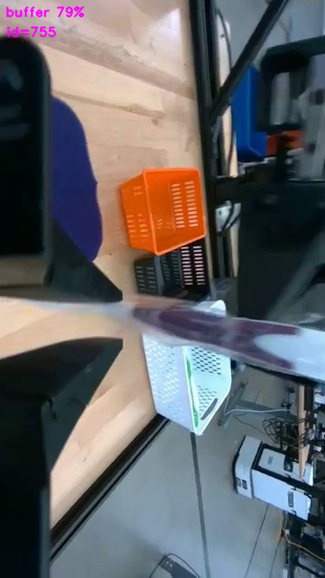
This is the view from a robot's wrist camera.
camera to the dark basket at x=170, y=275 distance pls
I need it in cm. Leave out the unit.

53.0

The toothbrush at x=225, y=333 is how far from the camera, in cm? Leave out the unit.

9.3

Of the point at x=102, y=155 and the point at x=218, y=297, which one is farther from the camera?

point at x=218, y=297

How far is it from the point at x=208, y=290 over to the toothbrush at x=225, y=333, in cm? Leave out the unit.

44.8

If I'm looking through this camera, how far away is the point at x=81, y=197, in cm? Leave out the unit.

35.5

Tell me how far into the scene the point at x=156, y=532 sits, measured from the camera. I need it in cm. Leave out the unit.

211.2

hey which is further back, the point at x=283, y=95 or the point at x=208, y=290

point at x=208, y=290

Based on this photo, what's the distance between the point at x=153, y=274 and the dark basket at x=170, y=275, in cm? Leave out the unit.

11.9

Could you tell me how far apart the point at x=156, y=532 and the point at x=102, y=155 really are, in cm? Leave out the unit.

260.7

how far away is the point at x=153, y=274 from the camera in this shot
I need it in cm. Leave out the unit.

41.4

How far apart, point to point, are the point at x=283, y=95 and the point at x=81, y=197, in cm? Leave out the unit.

26.7

